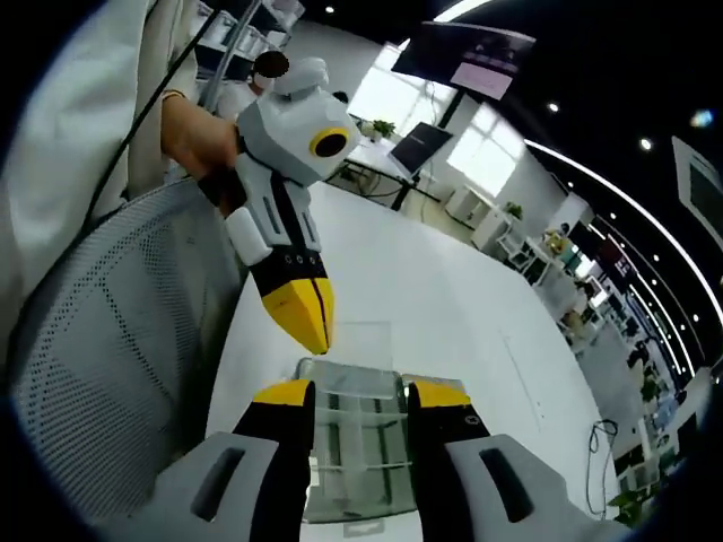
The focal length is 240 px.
Find the depth of the box located at <351, 453>.
8.0 inches
How far back from the lens is pixel <343, 150>?
6.1 inches
What's the depth of pixel <496, 149> in this frame?
157.5 inches
